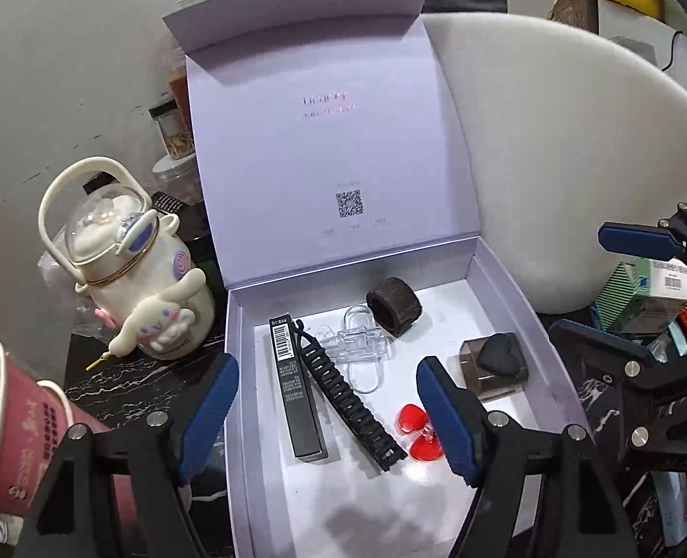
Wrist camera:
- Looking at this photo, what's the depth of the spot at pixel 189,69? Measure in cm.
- Roughly 18.9cm from the viewpoint.
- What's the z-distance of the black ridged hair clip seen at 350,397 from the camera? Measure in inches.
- It's about 7.6in away.
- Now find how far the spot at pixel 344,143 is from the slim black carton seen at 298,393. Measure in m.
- I get 0.190m.
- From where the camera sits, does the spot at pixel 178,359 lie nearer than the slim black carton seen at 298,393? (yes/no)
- No
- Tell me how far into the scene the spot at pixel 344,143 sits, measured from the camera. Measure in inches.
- Maybe 8.5in.
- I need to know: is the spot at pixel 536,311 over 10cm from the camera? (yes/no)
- Yes
